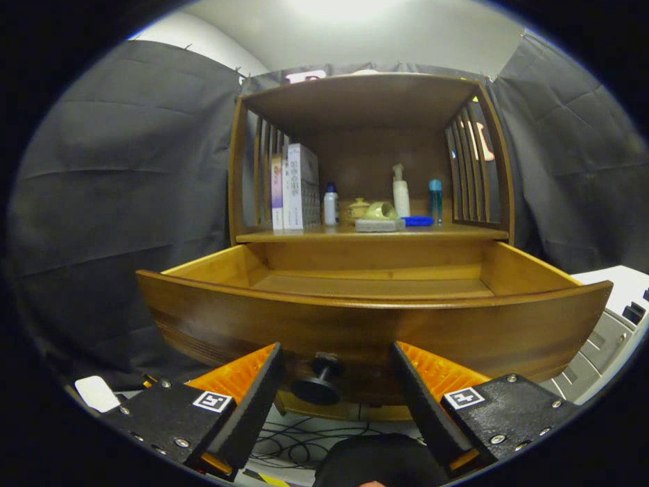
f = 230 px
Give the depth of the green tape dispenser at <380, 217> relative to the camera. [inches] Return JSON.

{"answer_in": 15.3}

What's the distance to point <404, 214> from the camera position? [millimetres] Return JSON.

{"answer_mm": 596}

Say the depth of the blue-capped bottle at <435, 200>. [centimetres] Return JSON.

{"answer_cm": 56.7}

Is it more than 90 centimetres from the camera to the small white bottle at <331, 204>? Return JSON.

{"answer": false}

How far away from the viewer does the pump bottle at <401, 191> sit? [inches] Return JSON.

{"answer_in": 23.4}

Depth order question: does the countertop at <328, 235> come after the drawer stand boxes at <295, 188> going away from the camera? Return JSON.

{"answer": false}

